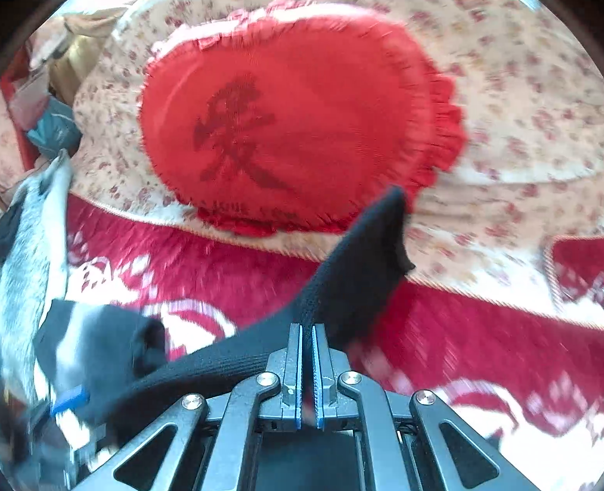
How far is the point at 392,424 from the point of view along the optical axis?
5.0cm

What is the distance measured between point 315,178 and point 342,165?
0.108 feet

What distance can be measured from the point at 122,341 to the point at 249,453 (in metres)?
0.21

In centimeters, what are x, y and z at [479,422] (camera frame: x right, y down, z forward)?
(15.1, 14.2, 11.5)

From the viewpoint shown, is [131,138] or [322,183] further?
[131,138]

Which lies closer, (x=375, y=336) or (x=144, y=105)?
(x=375, y=336)

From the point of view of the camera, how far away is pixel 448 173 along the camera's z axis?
0.880 ft

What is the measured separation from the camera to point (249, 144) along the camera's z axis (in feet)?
0.77

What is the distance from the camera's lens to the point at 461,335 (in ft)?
0.56

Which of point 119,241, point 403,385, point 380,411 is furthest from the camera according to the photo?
point 119,241

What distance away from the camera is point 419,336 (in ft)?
0.58

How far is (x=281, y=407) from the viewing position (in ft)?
0.21

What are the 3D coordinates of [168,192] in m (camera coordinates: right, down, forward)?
(-0.274, -0.115, 0.430)

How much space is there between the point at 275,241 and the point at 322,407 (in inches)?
9.77

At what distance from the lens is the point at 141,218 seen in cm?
34.8

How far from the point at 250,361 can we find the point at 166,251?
238mm

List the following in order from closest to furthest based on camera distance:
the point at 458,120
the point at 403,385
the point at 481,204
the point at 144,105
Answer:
the point at 403,385
the point at 458,120
the point at 144,105
the point at 481,204

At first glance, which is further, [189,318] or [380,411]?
[189,318]

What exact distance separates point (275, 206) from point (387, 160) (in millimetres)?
139

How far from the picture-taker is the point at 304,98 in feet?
0.65

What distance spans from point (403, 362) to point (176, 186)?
1.148 ft

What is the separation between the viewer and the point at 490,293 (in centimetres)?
20.9

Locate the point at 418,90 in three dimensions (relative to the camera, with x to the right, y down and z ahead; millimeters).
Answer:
(113, -156, 180)
